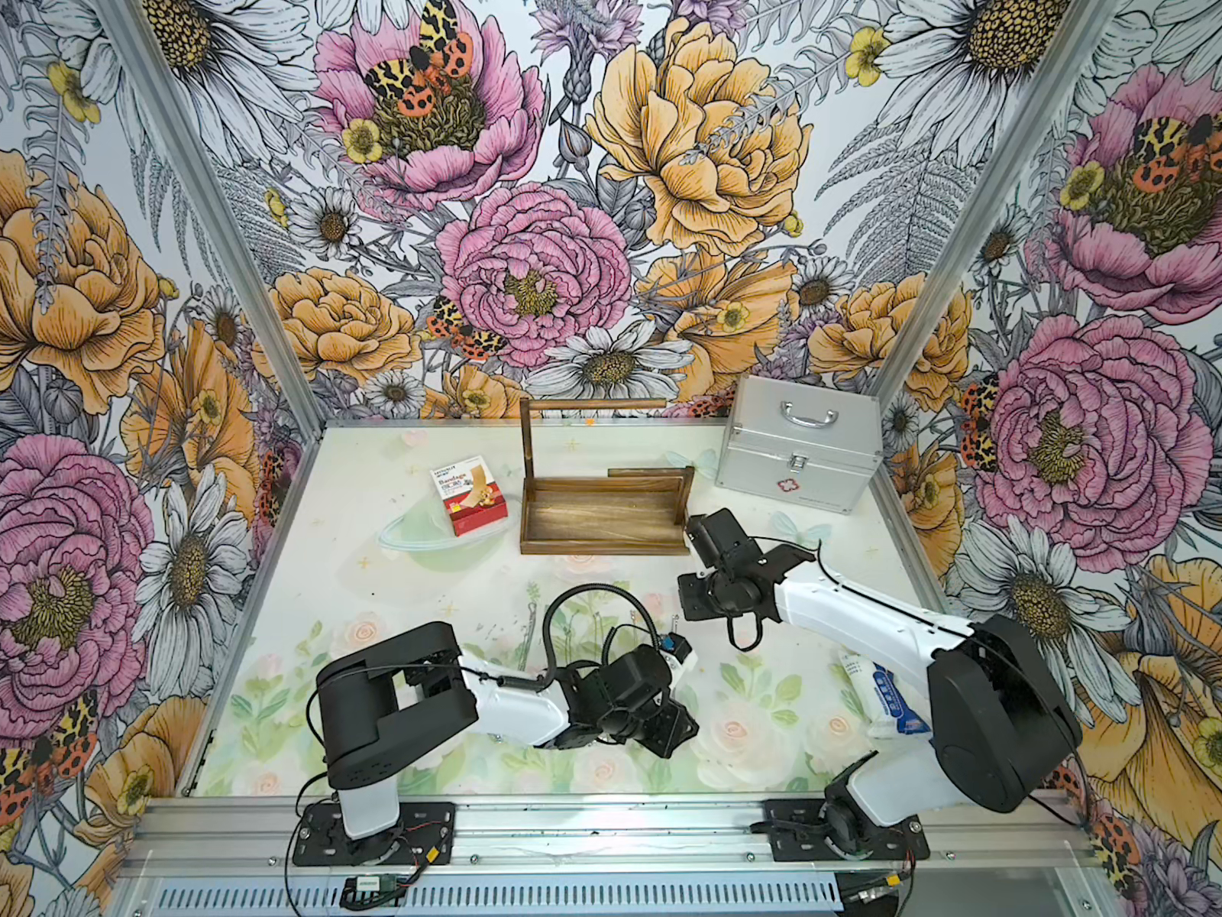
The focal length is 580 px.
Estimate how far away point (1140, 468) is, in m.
0.68
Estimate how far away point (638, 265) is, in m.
1.00
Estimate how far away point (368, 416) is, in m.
1.27
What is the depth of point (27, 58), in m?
0.61
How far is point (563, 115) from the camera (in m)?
0.83
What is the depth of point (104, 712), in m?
0.71
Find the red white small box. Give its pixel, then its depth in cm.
(473, 500), 105.7 cm
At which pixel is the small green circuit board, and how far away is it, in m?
(361, 882), 0.727 m
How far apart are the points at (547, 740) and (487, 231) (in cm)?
77.2
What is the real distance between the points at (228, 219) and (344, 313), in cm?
22.3
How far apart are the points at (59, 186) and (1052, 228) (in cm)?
124.5
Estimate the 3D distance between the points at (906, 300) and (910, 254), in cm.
9.6
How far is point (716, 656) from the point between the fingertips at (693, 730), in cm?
14.2
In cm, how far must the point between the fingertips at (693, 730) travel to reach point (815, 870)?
21.2
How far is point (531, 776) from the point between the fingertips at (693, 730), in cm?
23.4
